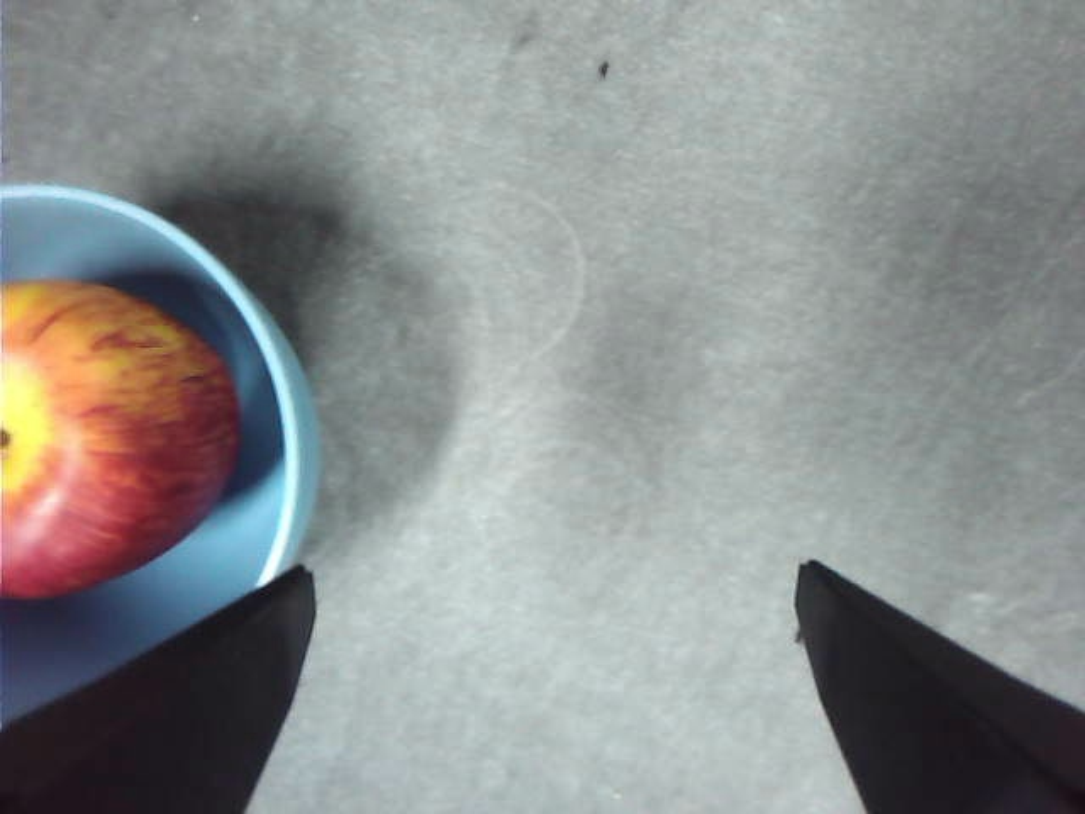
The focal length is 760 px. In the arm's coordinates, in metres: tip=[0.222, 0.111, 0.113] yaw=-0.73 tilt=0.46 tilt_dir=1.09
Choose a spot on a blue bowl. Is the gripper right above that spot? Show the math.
Blue bowl: at (61, 643)
Going straight down, the gripper lands at: (597, 533)
Error right in the picture ≈ -0.138 m
Error up in the picture ≈ -0.028 m
Picture right, in the arm's axes = (cos(yaw), sin(yaw)) = (cos(-0.73), sin(-0.73)) = (0.745, -0.667)
Picture up, in the arm's axes = (-sin(yaw), cos(yaw)) = (0.667, 0.745)
Move = error right × picture right + error up × picture up = -0.138 × (0.745, -0.667) + (-0.028) × (0.667, 0.745) = (-0.121, 0.071) m
Target = tip + move = (0.222, 0.111) + (-0.121, 0.071) = (0.101, 0.182) m
Length of the move = √((-0.121)² + 0.071²) = 0.140 m
Lined up (within 0.02 m)? 0.140 ≥ 0.02, so no
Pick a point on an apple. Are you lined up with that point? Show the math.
Apple: at (119, 402)
Going straight down, the gripper lands at: (597, 533)
Error right in the picture ≈ -0.096 m
Error up in the picture ≈ 0.032 m
Picture right, in the arm's axes = (cos(yaw), sin(yaw)) = (cos(-0.73), sin(-0.73)) = (0.745, -0.667)
Picture up, in the arm's axes = (-sin(yaw), cos(yaw)) = (0.667, 0.745)
Move = error right × picture right + error up × picture up = -0.096 × (0.745, -0.667) + 0.032 × (0.667, 0.745) = (-0.050, 0.088) m
Target = tip + move = (0.222, 0.111) + (-0.050, 0.088) = (0.172, 0.199) m
Length of the move = √((-0.050)² + 0.088²) = 0.101 m
Lined up (within 0.02 m)? 0.101 ≥ 0.02, so no
